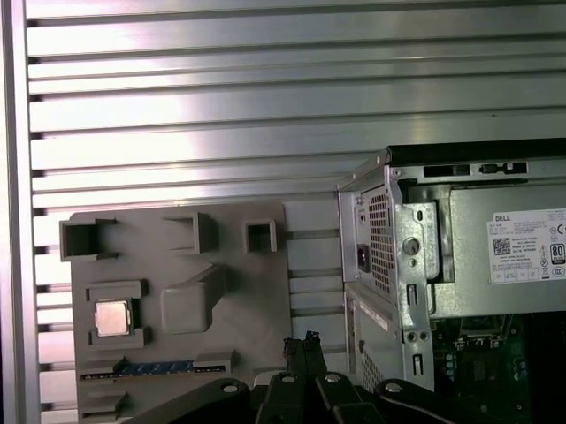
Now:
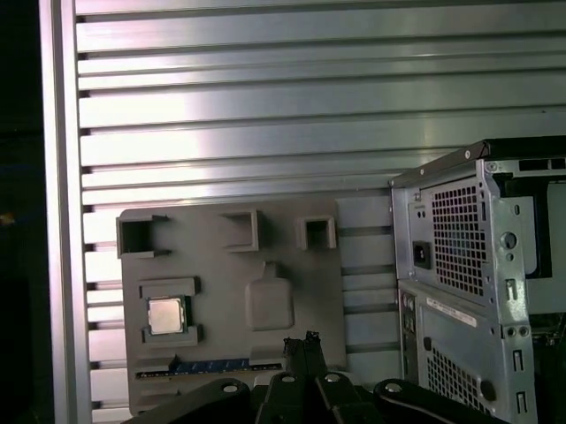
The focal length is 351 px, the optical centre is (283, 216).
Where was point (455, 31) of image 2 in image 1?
[404, 35]
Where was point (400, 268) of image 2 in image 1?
[346, 271]
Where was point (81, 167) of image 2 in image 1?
[32, 170]
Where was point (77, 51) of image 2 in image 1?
[28, 55]
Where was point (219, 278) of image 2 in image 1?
[167, 281]
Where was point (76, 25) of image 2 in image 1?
[27, 29]
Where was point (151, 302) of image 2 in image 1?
[98, 305]
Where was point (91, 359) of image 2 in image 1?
[41, 361]
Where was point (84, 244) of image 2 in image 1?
[34, 246]
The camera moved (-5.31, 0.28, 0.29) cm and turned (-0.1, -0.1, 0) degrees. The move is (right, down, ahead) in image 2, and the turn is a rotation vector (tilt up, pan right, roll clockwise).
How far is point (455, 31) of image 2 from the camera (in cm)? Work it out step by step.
In image 1: (404, 35)
Lens distortion: small
With the camera's turn undone = (404, 35) rotated by (0.1, 0.1, 0) degrees = (405, 34)
Shift in x = 405 - 455 = -50 px
Pixels from centre = 405 - 283 = 122 px
Depth = (focal length * move right - pixels from centre * move ahead) / shift = (351 * (-5.31) - 122 * 0.29) / (-50) = (-1863.81 - 35.38) / (-50) = -1899.19 / (-50) = 38.0 cm
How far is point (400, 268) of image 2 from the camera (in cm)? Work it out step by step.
In image 1: (346, 271)
Lens distortion: small
With the camera's turn undone = (346, 271) rotated by (0.1, 0.1, 0) degrees = (347, 270)
Shift in x = 347 - 400 = -53 px
Pixels from centre = 347 - 283 = 64 px
Depth = (focal length * move right - pixels from centre * move ahead) / shift = (351 * (-5.31) - 64 * 0.29) / (-53) = (-1863.81 - 18.56) / (-53) = -1882.37 / (-53) = 35.5 cm
